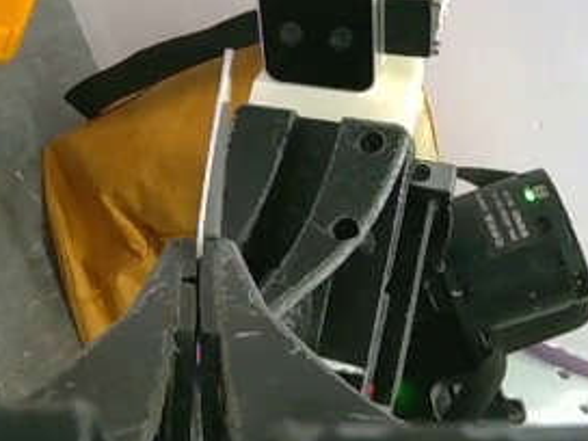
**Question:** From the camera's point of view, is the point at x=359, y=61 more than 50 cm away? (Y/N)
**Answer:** N

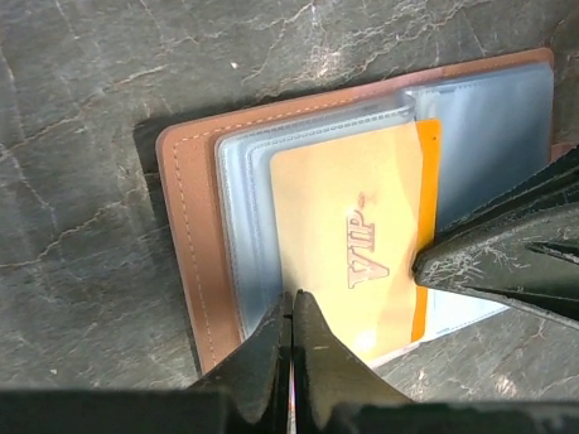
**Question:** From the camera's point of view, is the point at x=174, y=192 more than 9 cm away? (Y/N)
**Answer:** Y

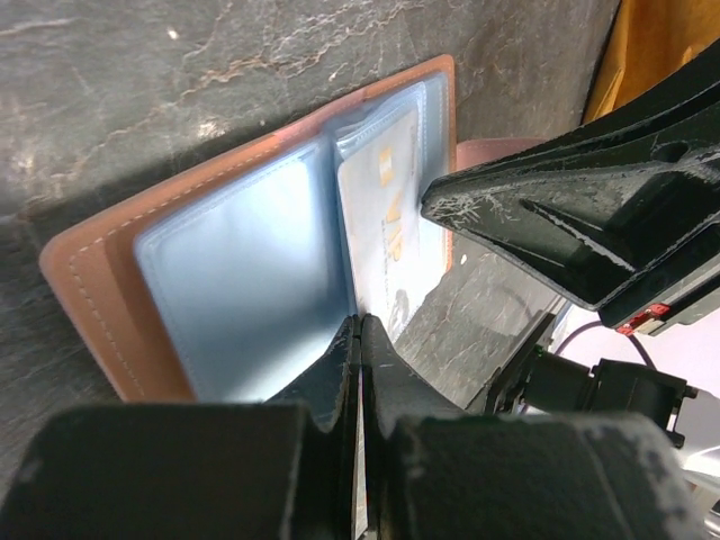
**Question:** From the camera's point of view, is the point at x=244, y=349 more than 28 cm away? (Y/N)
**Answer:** N

